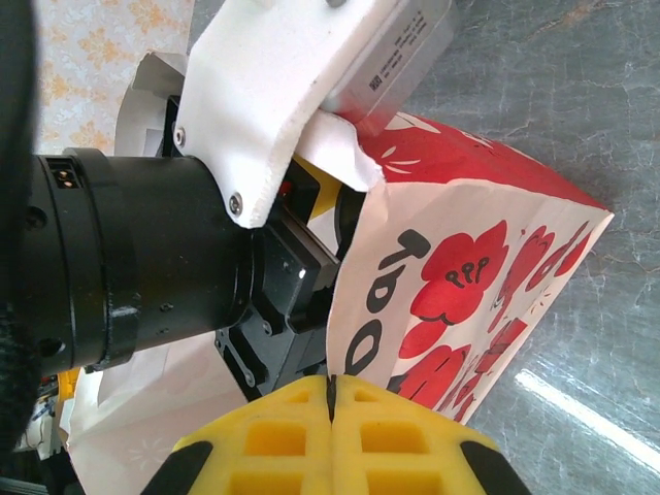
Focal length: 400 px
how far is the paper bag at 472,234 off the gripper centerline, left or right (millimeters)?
43 millimeters to the right

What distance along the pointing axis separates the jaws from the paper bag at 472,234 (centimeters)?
4.7 centimeters

